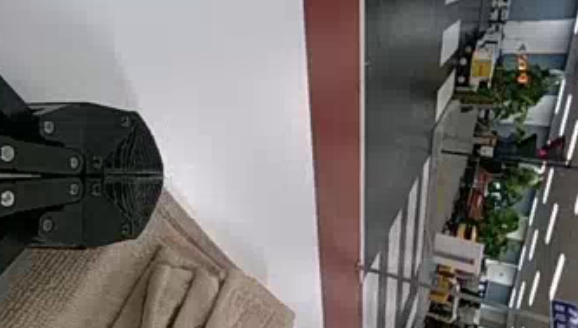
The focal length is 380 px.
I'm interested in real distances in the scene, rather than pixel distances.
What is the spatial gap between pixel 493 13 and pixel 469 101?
6.886m

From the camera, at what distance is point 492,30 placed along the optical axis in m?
12.560

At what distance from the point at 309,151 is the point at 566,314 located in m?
3.255

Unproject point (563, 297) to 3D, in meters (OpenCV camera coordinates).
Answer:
(5.441, 2.656, 7.314)

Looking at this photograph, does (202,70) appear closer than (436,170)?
Yes

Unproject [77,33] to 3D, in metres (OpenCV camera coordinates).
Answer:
(-0.104, -0.064, 0.185)

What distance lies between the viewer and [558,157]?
5615 mm

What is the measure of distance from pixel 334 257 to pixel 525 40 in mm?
13593

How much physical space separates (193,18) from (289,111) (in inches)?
5.51

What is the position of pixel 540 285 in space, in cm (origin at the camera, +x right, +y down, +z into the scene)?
(638.3, 308.8, 936.8)

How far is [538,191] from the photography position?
11.901 meters

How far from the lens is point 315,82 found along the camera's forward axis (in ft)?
7.350

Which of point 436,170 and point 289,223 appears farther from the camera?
point 436,170

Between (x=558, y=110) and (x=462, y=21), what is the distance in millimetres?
5866

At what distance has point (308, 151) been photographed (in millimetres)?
406

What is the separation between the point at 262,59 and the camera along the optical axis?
12.36 inches

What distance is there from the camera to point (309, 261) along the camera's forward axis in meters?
0.455

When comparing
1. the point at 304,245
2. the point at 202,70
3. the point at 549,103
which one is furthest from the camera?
the point at 549,103

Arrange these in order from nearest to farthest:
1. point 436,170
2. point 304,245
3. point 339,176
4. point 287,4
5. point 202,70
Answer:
point 202,70 < point 287,4 < point 304,245 < point 339,176 < point 436,170

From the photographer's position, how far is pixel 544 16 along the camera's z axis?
12421 mm

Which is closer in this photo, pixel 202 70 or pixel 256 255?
pixel 202 70

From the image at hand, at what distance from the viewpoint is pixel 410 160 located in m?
5.174

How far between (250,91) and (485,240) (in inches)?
429.75
